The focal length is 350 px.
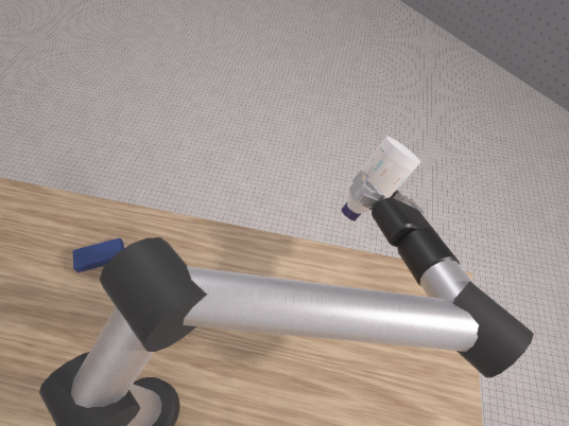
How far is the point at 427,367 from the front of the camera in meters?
0.544

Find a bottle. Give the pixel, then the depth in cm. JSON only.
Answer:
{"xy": [383, 173], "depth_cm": 49.9}

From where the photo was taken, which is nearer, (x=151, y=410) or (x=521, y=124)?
(x=151, y=410)

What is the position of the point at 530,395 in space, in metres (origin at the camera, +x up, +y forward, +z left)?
(-0.686, 1.298, -0.922)

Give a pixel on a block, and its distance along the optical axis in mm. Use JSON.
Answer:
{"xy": [96, 254], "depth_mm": 611}

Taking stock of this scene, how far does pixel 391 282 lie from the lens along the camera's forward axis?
61.8 centimetres

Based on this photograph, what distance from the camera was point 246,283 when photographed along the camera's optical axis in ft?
0.953

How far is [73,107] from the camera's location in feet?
6.702

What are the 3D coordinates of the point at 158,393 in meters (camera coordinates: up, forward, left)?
(-0.251, 0.485, 0.174)

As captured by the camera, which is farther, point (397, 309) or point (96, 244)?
point (96, 244)

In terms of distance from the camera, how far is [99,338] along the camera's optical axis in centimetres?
29.7

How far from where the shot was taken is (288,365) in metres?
0.541

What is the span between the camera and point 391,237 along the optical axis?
42.8cm

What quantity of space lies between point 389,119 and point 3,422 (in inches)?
80.78

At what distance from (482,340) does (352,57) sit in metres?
2.373

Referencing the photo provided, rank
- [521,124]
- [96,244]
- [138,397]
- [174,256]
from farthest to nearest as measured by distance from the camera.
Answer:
1. [521,124]
2. [96,244]
3. [138,397]
4. [174,256]

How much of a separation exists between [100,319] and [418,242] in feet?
1.650

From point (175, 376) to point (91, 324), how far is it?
165 millimetres

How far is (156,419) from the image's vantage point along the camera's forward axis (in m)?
0.464
